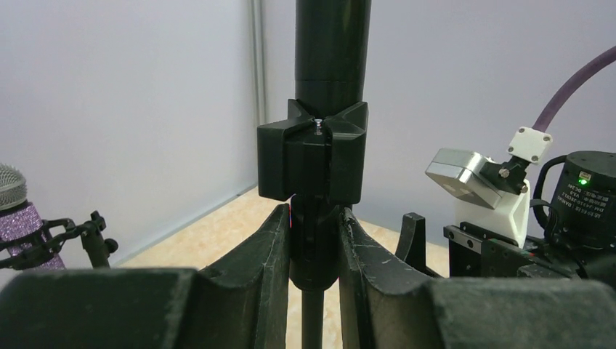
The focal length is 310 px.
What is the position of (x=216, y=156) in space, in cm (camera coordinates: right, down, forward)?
(-25.1, -4.6, 81.1)

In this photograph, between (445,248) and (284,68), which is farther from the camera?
(284,68)

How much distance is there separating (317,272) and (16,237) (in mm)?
440

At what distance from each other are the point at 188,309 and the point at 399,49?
0.70 m

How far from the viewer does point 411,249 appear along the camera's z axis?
10.60 inches

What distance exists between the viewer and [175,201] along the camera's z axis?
28.91 inches

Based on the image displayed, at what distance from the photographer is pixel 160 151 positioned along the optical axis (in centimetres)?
67.1

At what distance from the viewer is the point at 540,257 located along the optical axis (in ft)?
0.72

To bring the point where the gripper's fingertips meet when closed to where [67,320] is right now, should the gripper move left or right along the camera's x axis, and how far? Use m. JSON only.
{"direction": "left", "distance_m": 0.024}

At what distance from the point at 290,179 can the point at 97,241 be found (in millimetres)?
411

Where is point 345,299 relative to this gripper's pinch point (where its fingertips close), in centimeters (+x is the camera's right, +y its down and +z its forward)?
(1.1, 2.1, -4.7)

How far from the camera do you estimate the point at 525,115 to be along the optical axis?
577 mm

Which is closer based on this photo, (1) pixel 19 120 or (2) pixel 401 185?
(1) pixel 19 120

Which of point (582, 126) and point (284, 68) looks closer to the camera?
point (582, 126)

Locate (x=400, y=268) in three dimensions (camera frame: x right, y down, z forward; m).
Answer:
(0.022, 0.023, 0.078)

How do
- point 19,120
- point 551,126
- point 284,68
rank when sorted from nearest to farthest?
1. point 19,120
2. point 551,126
3. point 284,68

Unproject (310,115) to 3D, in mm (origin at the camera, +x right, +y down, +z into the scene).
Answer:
(-1, -24, 127)

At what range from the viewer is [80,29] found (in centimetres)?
49.7

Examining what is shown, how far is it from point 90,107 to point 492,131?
2.437ft

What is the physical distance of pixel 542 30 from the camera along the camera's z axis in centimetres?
52.0

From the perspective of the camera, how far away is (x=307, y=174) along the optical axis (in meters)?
0.11

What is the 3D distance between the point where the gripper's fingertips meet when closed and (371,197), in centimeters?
68.8

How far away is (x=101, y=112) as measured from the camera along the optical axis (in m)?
0.55

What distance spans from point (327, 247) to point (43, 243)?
0.42 metres

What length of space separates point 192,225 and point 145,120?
0.854 feet

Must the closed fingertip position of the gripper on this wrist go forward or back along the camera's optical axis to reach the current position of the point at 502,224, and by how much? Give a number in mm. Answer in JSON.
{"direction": "forward", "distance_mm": 62}

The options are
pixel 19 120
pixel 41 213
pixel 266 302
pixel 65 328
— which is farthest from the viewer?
pixel 41 213
